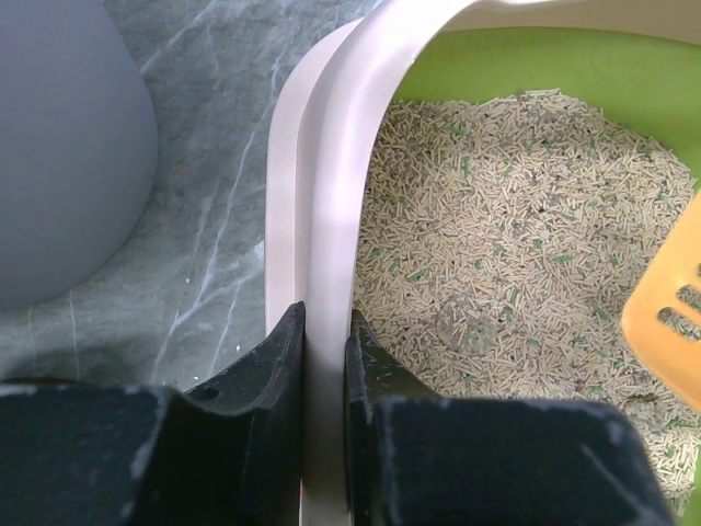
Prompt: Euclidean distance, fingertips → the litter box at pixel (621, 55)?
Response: 21.6 cm

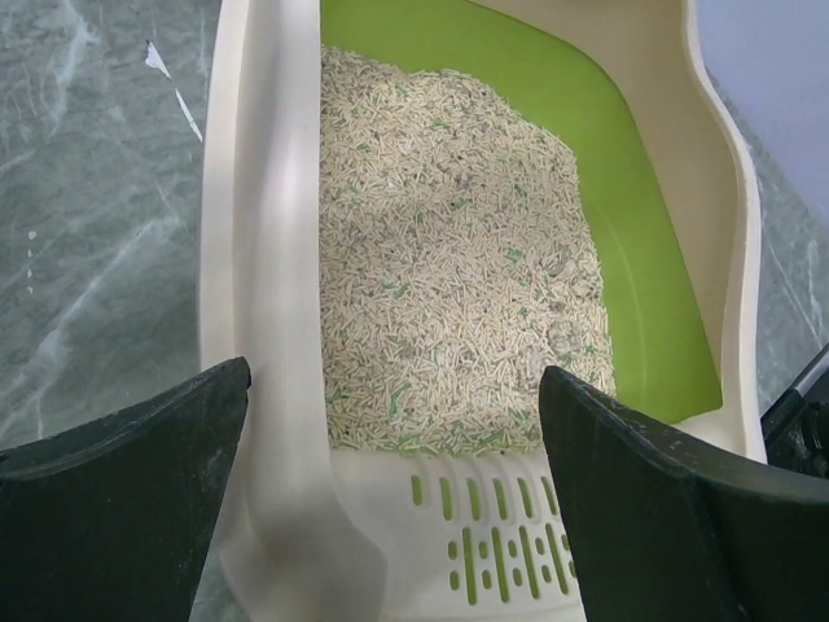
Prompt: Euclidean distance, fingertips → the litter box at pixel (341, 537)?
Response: 5.1 cm

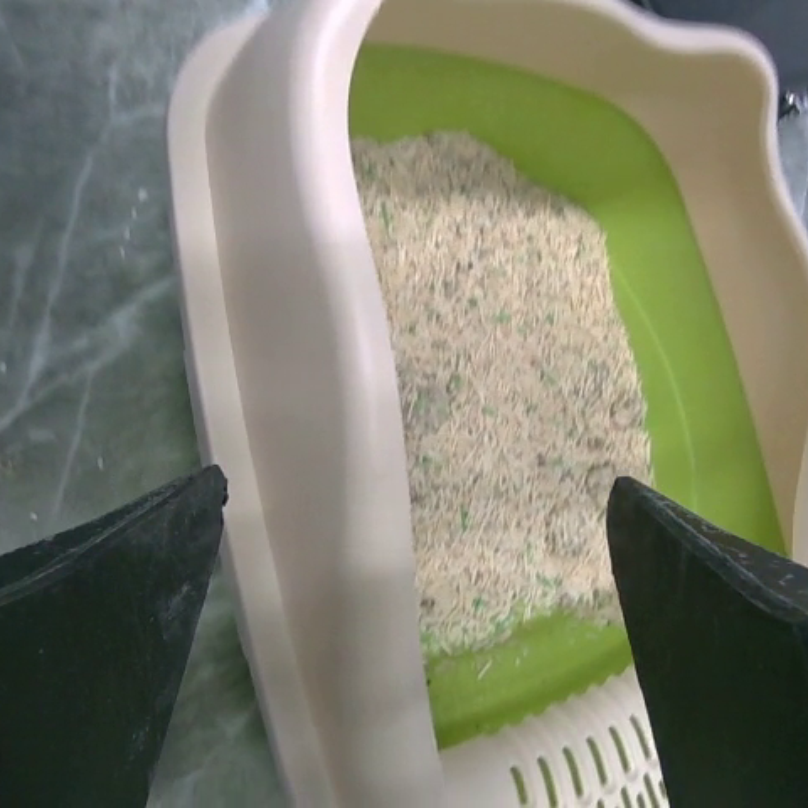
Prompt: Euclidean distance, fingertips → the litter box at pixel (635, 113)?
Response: 27.9 cm

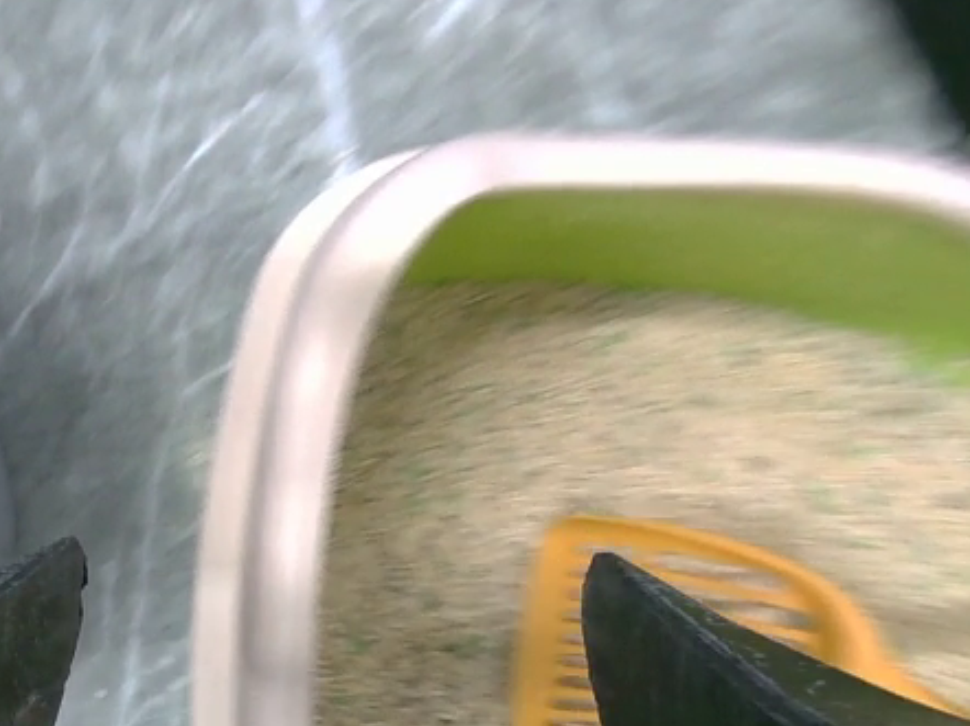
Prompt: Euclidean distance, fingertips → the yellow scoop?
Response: 21.4 cm

